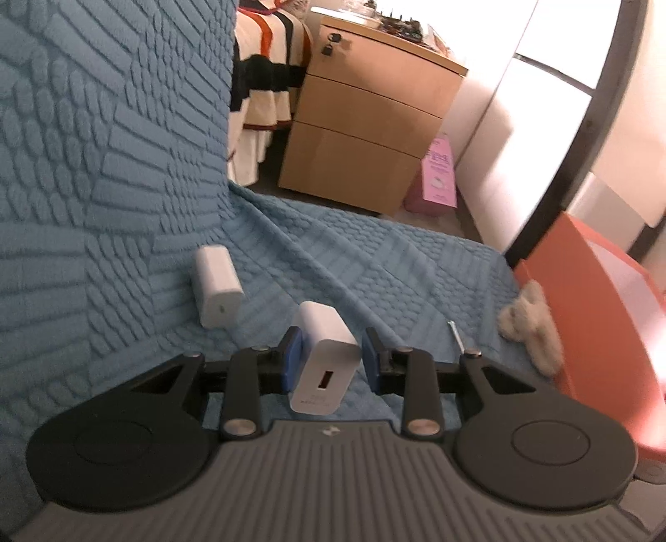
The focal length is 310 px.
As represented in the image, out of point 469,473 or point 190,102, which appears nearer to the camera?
point 469,473

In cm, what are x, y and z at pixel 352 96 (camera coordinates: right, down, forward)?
(5.5, -45.1, 76.5)

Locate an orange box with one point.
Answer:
(604,300)

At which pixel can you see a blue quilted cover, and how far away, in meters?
(375,250), 0.322 meters

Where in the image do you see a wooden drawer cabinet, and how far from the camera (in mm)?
(366, 125), 831 mm

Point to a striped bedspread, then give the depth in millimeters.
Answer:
(267, 75), 522 millimeters

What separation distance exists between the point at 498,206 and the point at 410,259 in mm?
887

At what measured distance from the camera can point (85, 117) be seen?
0.299 feet

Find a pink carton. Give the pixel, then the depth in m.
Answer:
(437, 175), 1.145 m

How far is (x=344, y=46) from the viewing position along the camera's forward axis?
659mm

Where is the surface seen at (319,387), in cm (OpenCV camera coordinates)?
(-0.6, 6.5, 15.0)

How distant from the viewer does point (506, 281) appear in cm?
34.9

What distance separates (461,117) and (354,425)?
1425 millimetres

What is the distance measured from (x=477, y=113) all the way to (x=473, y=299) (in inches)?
47.36

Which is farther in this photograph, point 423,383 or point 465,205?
point 465,205

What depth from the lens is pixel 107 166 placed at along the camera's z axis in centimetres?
11.8

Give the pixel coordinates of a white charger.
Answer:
(323, 363)

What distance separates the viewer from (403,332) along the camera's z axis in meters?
0.258

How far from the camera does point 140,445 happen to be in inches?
1.81

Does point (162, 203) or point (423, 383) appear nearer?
point (423, 383)

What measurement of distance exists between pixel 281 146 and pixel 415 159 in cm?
42.7

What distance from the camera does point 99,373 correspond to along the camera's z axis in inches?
4.58

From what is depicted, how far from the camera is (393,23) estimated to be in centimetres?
74.8
